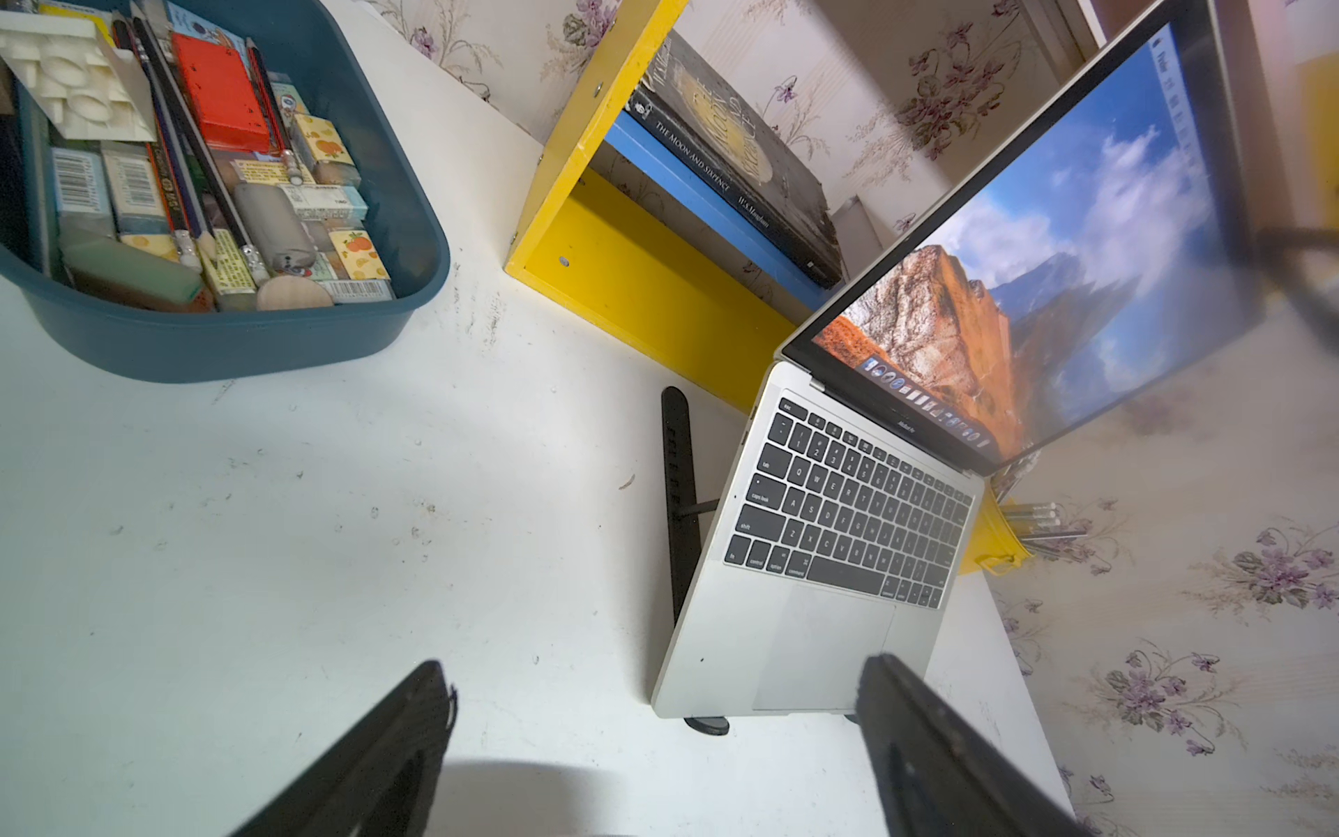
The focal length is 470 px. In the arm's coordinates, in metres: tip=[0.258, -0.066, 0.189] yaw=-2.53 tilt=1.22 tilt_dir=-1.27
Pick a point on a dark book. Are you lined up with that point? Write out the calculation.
Dark book: pixel (690, 109)
Going straight down, the gripper lands at: (401, 735)
Offset right in the picture ≈ 0.043 m
Offset up in the picture ≈ 0.349 m
Picture right, in the arm's axes = (cos(yaw), sin(yaw)) = (cos(-2.53), sin(-2.53)) = (-0.819, -0.574)
Picture up, in the arm's axes = (-sin(yaw), cos(yaw)) = (0.574, -0.819)
Move = offset right × picture right + offset up × picture up = 0.043 × (-0.819, -0.574) + 0.349 × (0.574, -0.819) = (0.165, -0.311) m
Target = tip + move = (0.258, -0.066) + (0.165, -0.311) = (0.423, -0.377) m
Length of the move = √(0.165² + (-0.311)²) = 0.352 m
Lined up (within 0.02 m)? 0.352 ≥ 0.02, so no
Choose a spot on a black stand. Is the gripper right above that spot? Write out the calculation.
Black stand: pixel (676, 434)
Going straight down, the gripper lands at: (401, 735)
Offset right in the picture ≈ 0.159 m
Offset up in the picture ≈ 0.215 m
Picture right, in the arm's axes = (cos(yaw), sin(yaw)) = (cos(-2.53), sin(-2.53)) = (-0.819, -0.574)
Picture up, in the arm's axes = (-sin(yaw), cos(yaw)) = (0.574, -0.819)
Move = offset right × picture right + offset up × picture up = 0.159 × (-0.819, -0.574) + 0.215 × (0.574, -0.819) = (-0.007, -0.267) m
Target = tip + move = (0.258, -0.066) + (-0.007, -0.267) = (0.251, -0.333) m
Length of the move = √((-0.007)² + (-0.267)²) = 0.267 m
Lined up (within 0.02 m)? 0.267 ≥ 0.02, so no
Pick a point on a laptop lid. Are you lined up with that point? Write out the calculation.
Laptop lid: pixel (1071, 277)
Going straight down, the gripper lands at: (401, 735)
Offset right in the picture ≈ 0.210 m
Offset up in the picture ≈ 0.192 m
Picture right, in the arm's axes = (cos(yaw), sin(yaw)) = (cos(-2.53), sin(-2.53)) = (-0.819, -0.574)
Picture up, in the arm's axes = (-sin(yaw), cos(yaw)) = (0.574, -0.819)
Move = offset right × picture right + offset up × picture up = 0.210 × (-0.819, -0.574) + 0.192 × (0.574, -0.819) = (-0.062, -0.278) m
Target = tip + move = (0.258, -0.066) + (-0.062, -0.278) = (0.196, -0.344) m
Length of the move = √((-0.062)² + (-0.278)²) = 0.285 m
Lined up (within 0.02 m)? 0.285 ≥ 0.02, so no
